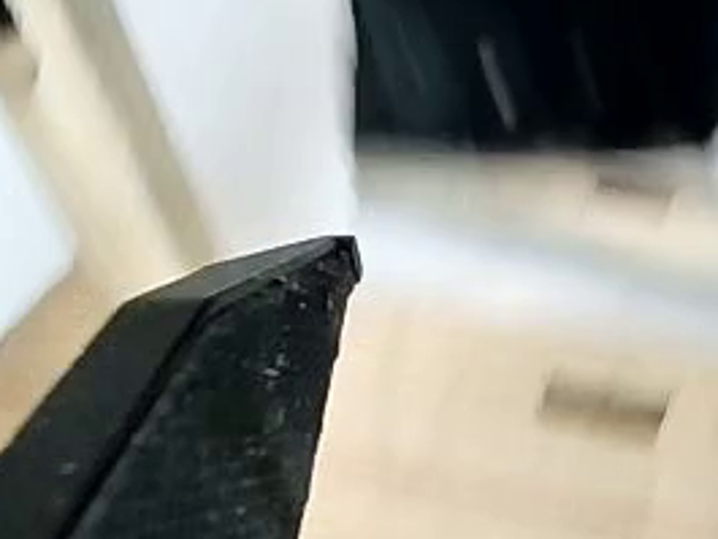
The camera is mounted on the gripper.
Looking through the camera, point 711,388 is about 21.0 cm away.
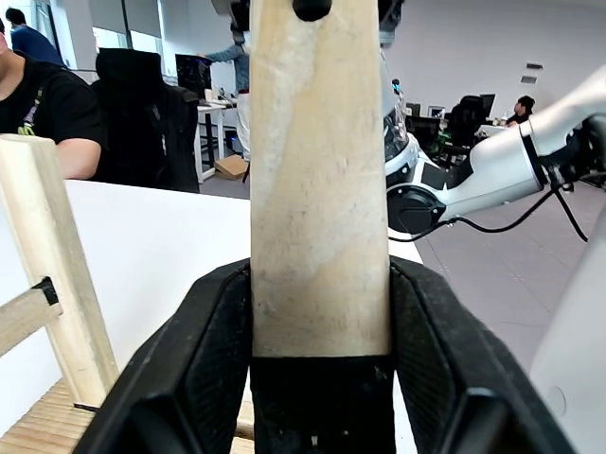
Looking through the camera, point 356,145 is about 7.9 cm away.
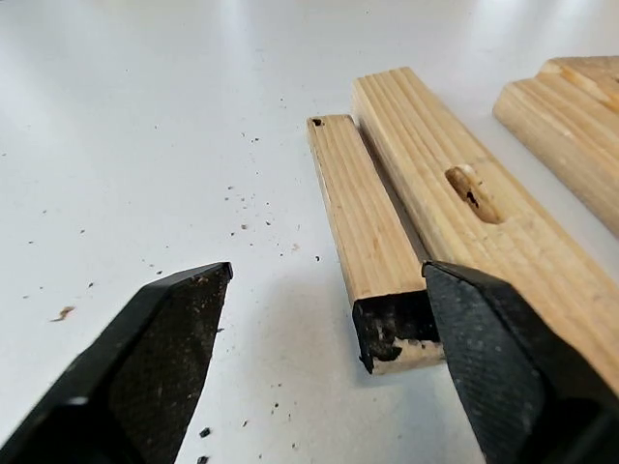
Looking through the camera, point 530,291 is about 8.9 cm away.
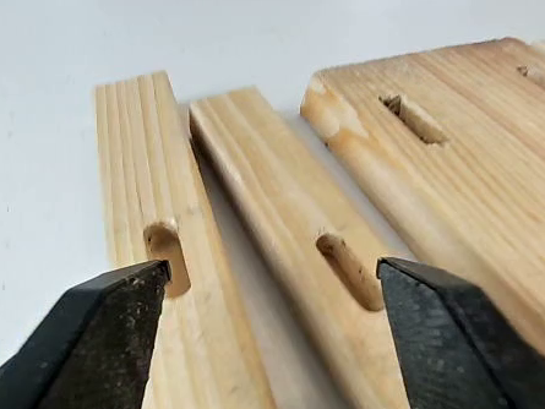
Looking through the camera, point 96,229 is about 14.2 cm away.
